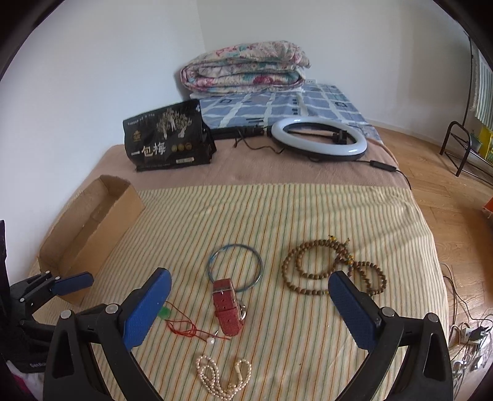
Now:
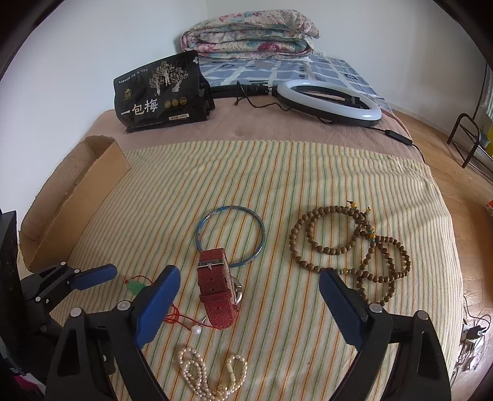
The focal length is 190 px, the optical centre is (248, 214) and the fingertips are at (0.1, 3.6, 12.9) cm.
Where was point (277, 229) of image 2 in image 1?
[272, 261]
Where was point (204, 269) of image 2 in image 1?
[217, 294]
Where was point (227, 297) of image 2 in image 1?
[235, 313]
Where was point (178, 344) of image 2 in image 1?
[196, 353]
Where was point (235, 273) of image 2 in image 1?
[240, 297]
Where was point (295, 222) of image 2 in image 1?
[286, 255]
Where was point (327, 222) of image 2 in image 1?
[312, 253]
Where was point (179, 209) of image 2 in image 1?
[192, 246]
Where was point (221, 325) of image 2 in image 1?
[230, 334]
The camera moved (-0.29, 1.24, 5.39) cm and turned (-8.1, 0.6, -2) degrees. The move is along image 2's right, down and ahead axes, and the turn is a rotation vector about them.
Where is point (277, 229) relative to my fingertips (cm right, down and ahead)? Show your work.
Match in image 1: (272, 261)
Lens distortion: small
Without the rotation = (272, 261) rotated by (8.1, -0.6, 2) degrees = (268, 234)
Parallax in x = 268 - 277 = -9 px, too small to triangulate
Depth by eye ≈ 19.3 cm
Right of the camera = (x - centre x) × depth / focal length = (277 - 248) × 19.3 / 190 = 2.9 cm
Down from the camera = (y - centre y) × depth / focal length = (229 - 214) × 19.3 / 190 = 1.5 cm
Offset = (right, down, depth) - fingertips = (2.9, 1.5, 19.3) - (0.1, 3.6, 12.9) = (2.8, -2.1, 6.4) cm
Is that point where the fingertips would close? no
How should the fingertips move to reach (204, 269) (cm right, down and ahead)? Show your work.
Match in image 1: (217, 294)
Lens distortion: too large to triangulate
Depth by eye ≈ 12.5 cm
Right of the camera ≈ -3.0 cm
Down from the camera ≈ 3.8 cm
Offset = (right, down, depth) - fingertips = (-3.0, 3.8, 12.5) - (0.1, 3.6, 12.9) = (-3.1, 0.2, -0.4) cm
Is that point where the fingertips would close? maybe
